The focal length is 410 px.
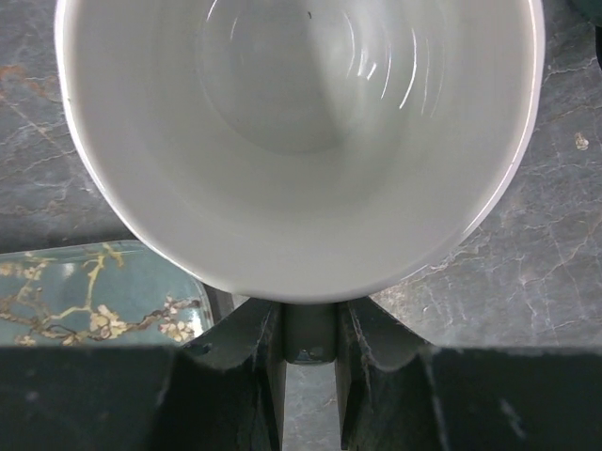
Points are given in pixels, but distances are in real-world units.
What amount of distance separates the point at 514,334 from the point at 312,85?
20.7cm

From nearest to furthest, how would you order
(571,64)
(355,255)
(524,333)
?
(355,255) < (571,64) < (524,333)

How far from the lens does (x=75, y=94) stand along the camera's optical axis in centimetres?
8.0

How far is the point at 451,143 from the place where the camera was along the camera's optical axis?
0.096 metres

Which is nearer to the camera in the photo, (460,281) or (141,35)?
(141,35)

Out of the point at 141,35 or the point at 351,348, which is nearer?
the point at 351,348

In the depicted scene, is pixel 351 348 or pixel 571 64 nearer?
pixel 351 348

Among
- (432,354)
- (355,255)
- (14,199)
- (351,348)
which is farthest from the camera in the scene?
(14,199)

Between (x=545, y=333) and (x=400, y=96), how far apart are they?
20.7 cm

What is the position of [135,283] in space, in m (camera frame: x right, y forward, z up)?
(-0.106, 0.264, -0.037)

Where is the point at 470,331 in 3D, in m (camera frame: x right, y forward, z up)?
(0.107, 0.250, -0.066)

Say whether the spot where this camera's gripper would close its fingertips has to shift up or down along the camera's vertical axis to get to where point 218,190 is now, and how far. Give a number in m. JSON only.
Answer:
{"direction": "up", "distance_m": 0.027}

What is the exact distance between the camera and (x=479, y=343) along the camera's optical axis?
0.824 ft

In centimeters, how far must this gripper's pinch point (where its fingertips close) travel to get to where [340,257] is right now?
5.4

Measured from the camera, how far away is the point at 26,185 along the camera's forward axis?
26.3cm

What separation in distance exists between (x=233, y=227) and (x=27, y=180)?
226 millimetres

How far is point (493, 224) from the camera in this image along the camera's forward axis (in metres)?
0.234

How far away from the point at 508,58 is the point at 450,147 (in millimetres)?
22

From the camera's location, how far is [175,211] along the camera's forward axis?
94mm

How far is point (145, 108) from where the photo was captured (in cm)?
9.8

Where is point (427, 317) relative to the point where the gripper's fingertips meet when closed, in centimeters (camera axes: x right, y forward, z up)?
(7.5, 10.2, -4.0)

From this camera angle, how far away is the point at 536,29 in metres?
0.078

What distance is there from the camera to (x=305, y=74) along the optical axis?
0.428 ft

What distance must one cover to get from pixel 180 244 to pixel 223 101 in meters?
0.055

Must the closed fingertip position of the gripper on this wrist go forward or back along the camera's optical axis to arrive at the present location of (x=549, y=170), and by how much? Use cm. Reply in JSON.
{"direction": "forward", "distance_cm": 7.4}

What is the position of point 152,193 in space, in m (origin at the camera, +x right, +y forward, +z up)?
(-0.033, 0.092, 0.007)
